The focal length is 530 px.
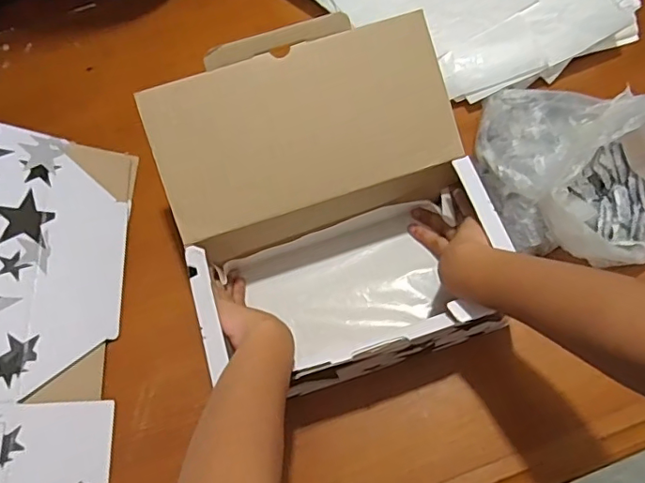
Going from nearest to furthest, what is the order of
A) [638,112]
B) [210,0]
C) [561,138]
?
1. [638,112]
2. [561,138]
3. [210,0]

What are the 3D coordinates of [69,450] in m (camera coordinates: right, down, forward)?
(-0.236, 0.196, 0.515)

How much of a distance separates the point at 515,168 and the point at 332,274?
222 mm

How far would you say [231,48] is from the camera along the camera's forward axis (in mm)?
477

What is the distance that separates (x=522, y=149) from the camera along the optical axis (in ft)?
1.734

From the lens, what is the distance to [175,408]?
1.819ft

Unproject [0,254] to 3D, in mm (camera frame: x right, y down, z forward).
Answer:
(-321, 12, 542)

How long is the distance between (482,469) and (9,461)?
1.397 ft

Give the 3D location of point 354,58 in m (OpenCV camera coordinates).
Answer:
(0.031, -0.172, 0.490)

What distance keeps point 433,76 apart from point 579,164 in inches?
6.22

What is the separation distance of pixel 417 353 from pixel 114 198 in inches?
15.00

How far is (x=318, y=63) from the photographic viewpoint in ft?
1.610

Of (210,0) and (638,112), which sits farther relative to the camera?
(210,0)

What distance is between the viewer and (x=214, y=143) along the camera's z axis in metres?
0.494

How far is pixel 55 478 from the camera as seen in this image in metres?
0.503

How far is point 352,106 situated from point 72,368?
14.95 inches

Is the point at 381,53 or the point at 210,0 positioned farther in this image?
the point at 210,0

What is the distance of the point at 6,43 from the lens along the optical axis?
2.415ft

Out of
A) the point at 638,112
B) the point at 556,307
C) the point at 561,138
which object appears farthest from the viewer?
the point at 561,138

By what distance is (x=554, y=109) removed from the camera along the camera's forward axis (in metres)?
0.530

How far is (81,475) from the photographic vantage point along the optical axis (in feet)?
1.681

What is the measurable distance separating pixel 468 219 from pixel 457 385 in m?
0.163
